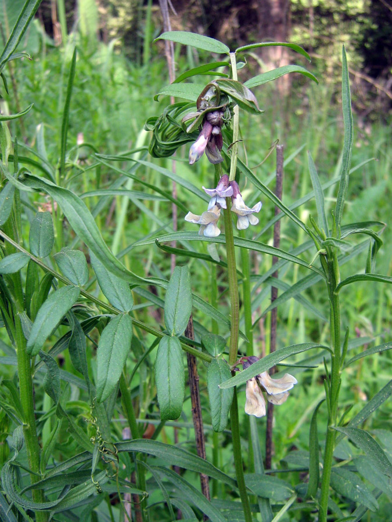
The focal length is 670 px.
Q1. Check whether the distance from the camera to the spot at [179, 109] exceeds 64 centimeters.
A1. no

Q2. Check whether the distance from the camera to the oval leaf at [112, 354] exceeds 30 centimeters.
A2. no

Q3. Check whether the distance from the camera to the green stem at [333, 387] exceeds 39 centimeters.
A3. no

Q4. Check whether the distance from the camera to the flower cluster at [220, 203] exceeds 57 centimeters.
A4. no

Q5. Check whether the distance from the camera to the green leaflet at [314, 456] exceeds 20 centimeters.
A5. yes

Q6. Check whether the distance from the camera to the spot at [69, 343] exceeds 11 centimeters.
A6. yes

